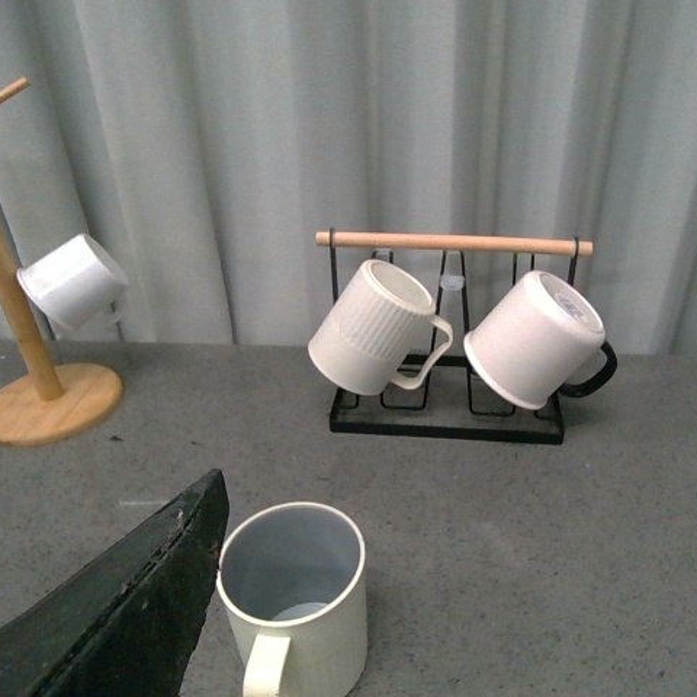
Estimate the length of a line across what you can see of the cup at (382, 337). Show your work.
Real span ~ 11.6 cm
Edge pixels: (347, 390), (420, 283)
Span in pixels = sqrt((420 - 347)**2 + (390 - 283)**2) = 130 px
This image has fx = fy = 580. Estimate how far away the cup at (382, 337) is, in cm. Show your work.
Depth = focal length * real span / span in pixels = 580 * 11.6 / 130 = 51.8 cm
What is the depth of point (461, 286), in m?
0.493
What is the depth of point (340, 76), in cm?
55.4
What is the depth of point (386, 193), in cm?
63.7
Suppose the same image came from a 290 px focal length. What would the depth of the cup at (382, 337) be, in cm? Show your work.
Depth = focal length * real span / span in pixels = 290 * 11.6 / 130 = 25.9 cm
